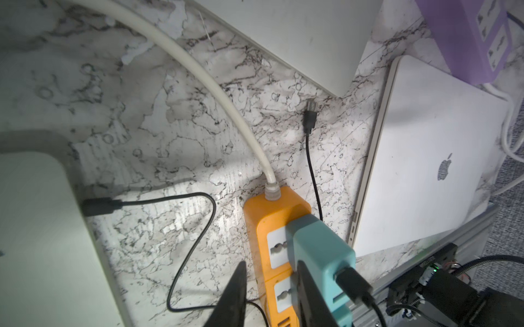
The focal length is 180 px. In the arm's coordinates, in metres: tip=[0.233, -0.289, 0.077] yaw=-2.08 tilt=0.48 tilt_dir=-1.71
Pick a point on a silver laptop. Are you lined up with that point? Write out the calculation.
Silver laptop: pixel (439, 120)
Going straight down, the gripper lands at: (233, 210)
Gap right in the picture ~ 0.247 m
Gap up in the picture ~ 0.060 m
Picture right, in the arm's axes = (cos(yaw), sin(yaw)) = (cos(-2.08), sin(-2.08)) = (-0.487, -0.873)
Picture up, in the arm's axes = (-sin(yaw), cos(yaw)) = (0.873, -0.487)
Move = gap right * picture right + gap up * picture up = 0.247 * (-0.487, -0.873) + 0.060 * (0.873, -0.487) = (-0.068, -0.245) m
Goal = tip + move = (0.233, -0.289) + (-0.068, -0.245) = (0.165, -0.534) m
Distance to move = sqrt((-0.068)**2 + (-0.245)**2) = 0.254 m
Lined up (within 0.02 m)? 0.254 >= 0.02, so no
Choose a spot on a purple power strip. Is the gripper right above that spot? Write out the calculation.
Purple power strip: pixel (468, 25)
Going straight down, the gripper lands at: (233, 210)
Gap right in the picture ~ 0.226 m
Gap up in the picture ~ 0.143 m
Picture right, in the arm's axes = (cos(yaw), sin(yaw)) = (cos(-2.08), sin(-2.08)) = (-0.487, -0.873)
Picture up, in the arm's axes = (-sin(yaw), cos(yaw)) = (0.873, -0.487)
Move = gap right * picture right + gap up * picture up = 0.226 * (-0.487, -0.873) + 0.143 * (0.873, -0.487) = (0.015, -0.267) m
Goal = tip + move = (0.233, -0.289) + (0.015, -0.267) = (0.248, -0.556) m
Distance to move = sqrt(0.015**2 + (-0.267)**2) = 0.267 m
Lined up (within 0.02 m)? 0.267 >= 0.02, so no
